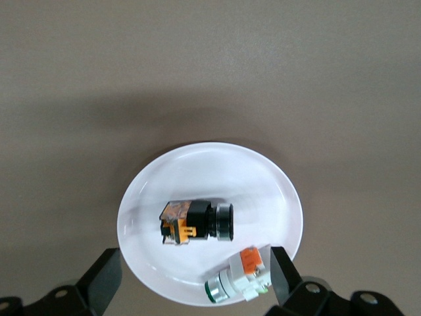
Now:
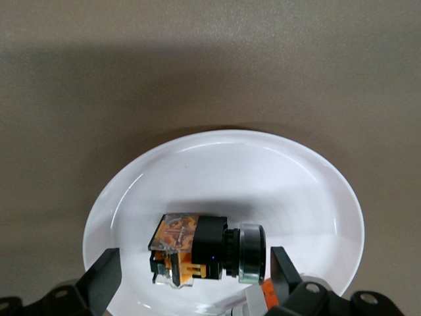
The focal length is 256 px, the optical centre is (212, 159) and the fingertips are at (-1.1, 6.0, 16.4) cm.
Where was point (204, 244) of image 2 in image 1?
[194, 214]
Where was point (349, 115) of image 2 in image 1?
[284, 131]
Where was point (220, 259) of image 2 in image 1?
[204, 223]
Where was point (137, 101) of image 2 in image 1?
[150, 129]
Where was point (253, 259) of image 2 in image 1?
[225, 223]
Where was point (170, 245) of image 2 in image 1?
[173, 216]
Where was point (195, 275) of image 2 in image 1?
[189, 235]
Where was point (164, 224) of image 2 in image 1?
[169, 206]
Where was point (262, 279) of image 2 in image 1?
[231, 236]
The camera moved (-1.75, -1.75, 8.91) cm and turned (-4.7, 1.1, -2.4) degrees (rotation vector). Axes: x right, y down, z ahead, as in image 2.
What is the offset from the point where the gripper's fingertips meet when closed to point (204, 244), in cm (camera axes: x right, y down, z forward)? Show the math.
Same point in image 1: (194, 214)
Lens distortion: small
With the camera's turn undone = (194, 214) rotated by (4.7, -1.1, 2.4) degrees = (188, 192)
Disparity in y = 192 - 244 = -52 px
Pixels from centre = 192 - 159 = 33 px
Depth = (focal length × move down - pixels from centre × move ahead) / disparity = (256 × (-1.75) - 33 × 8.91) / (-52) = (-448 - 294.03) / (-52) = -742.03 / (-52) = 14.3 cm
Right of the camera = (x - centre x) × depth / focal length = (204 - 212) × 14.3 / 256 = -0.4 cm
Down from the camera = (y - centre y) × depth / focal length = (244 - 159) × 14.3 / 256 = 4.7 cm
From the fingertips = (right, down, depth) - fingertips = (-0.4, 4.7, 14.3) - (-1.1, 6.0, 16.4) = (0.7, -1.3, -2.1) cm
If I closed now, would that point be between the fingertips? maybe
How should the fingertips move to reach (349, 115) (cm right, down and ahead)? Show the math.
Same point in image 1: (284, 131)
Lens distortion: small
With the camera's turn undone = (284, 131) rotated by (4.7, -1.1, 2.4) degrees = (281, 113)
Disparity in x = 281 - 349 = -68 px
Pixels from centre = 281 - 212 = 69 px
Depth = (focal length × move right - pixels from centre × move ahead) / disparity = (256 × (-1.75) - 69 × 8.91) / (-68) = (-448 - 614.79) / (-68) = -1062.79 / (-68) = 15.6 cm
Right of the camera ≈ 8.5 cm
Down from the camera ≈ -2.7 cm
From the fingertips = (right, down, depth) - fingertips = (8.5, -2.7, 15.6) - (-1.1, 6.0, 16.4) = (9.6, -8.7, -0.8) cm
If I closed now, would that point be between the fingertips? no
